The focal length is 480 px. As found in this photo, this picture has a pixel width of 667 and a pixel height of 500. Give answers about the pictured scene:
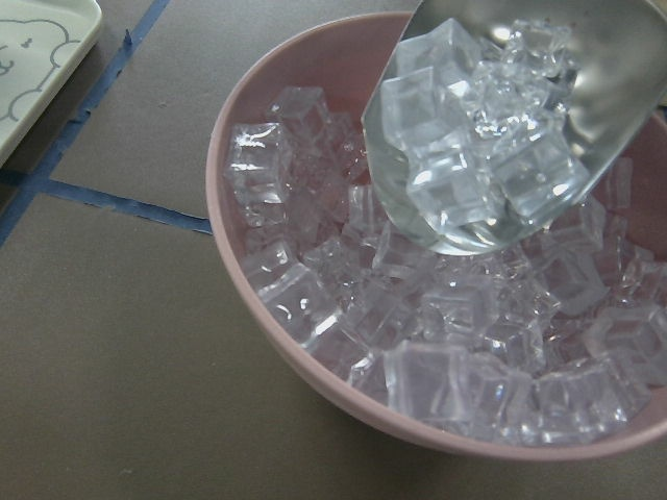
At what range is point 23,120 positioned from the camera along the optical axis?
27.7 cm

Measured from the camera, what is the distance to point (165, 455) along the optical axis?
209 millimetres

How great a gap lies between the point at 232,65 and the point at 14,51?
14.2cm

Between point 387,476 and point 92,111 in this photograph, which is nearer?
point 387,476

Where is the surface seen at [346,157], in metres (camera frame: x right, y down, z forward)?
(0.006, -0.046, 0.236)

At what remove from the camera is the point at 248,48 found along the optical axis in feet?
1.145

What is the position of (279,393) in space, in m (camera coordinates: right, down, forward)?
(-0.026, 0.066, 0.229)

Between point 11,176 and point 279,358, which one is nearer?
point 279,358

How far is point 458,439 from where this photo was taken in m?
0.136

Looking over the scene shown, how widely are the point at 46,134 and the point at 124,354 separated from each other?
15.0 centimetres

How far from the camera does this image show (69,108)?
0.980ft

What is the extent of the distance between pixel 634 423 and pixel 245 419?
15.3 centimetres

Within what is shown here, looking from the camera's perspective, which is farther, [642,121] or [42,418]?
[42,418]

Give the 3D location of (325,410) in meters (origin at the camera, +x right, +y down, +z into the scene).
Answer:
(-0.004, 0.074, 0.227)

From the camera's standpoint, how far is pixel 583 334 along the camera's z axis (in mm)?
196

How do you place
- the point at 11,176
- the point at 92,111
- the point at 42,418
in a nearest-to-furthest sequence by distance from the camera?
1. the point at 42,418
2. the point at 11,176
3. the point at 92,111

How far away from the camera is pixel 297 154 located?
0.218 metres

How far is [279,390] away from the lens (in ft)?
0.753

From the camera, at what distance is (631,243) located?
8.67 inches

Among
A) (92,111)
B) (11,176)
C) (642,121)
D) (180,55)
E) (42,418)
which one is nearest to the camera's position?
(642,121)

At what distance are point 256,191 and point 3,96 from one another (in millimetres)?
215

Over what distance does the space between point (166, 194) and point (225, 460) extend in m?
0.149

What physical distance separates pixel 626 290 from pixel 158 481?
0.215 m
